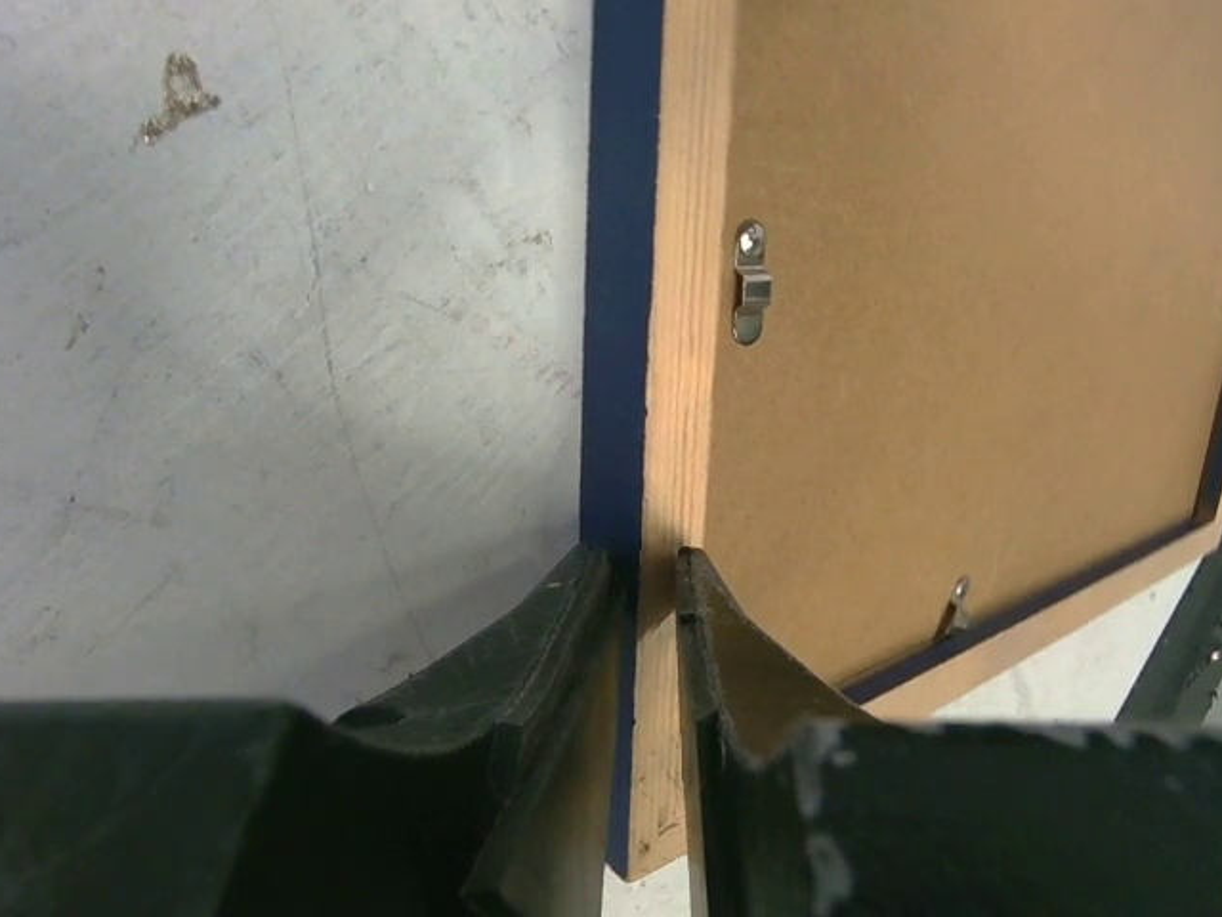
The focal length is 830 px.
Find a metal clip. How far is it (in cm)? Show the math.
Location: (751, 297)
Opposite edges: (753, 220), (753, 342)
Size in pixels = 342 - 220 = 122 px
Real size ≈ 2.3 cm
Depth = focal length × real size / size in pixels = 830 × 2.3 / 122 = 15.6 cm
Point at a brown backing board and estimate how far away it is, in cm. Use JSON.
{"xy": [999, 157], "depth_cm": 20.7}
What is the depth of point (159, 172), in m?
0.10
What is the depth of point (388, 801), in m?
0.04
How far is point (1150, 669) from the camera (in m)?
0.41
